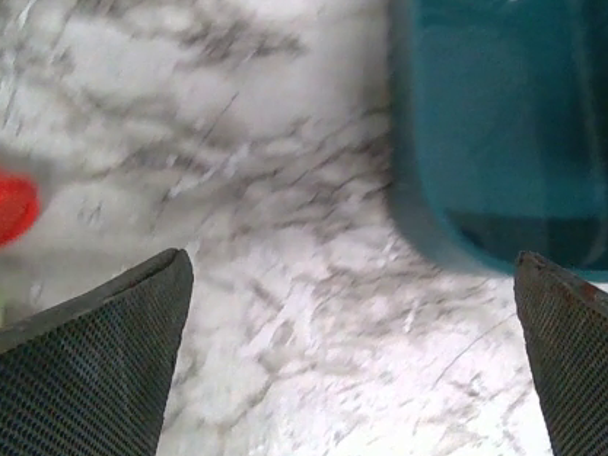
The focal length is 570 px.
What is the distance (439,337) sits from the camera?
0.966ft

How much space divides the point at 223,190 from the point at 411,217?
94 mm

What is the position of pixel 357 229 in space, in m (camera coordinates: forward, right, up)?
(0.299, 0.029, -0.001)

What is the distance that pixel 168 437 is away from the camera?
0.850ft

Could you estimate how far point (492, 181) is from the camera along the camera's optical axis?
319mm

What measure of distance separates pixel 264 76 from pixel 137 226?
104mm

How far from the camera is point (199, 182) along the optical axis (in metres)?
0.29

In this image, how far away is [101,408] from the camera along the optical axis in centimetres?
10.5

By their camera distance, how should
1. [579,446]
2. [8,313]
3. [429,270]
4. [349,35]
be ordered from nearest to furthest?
1. [579,446]
2. [8,313]
3. [429,270]
4. [349,35]

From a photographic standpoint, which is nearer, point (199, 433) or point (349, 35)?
point (199, 433)

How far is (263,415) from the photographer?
0.882ft

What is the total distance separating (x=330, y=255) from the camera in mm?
293

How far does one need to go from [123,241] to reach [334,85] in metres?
0.14

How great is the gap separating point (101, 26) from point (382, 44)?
154 mm

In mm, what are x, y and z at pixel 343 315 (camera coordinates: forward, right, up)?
(287, 20, -43)

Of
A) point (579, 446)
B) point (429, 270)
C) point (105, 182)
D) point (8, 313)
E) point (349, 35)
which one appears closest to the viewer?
point (579, 446)

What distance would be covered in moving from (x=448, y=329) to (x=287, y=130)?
135 millimetres

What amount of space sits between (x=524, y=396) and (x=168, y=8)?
0.28 meters

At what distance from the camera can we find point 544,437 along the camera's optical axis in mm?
293

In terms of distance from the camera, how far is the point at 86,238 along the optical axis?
0.27 meters

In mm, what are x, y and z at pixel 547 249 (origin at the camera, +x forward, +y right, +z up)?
(316, 139, -13)

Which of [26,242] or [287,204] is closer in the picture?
[26,242]

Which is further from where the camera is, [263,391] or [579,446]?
[263,391]
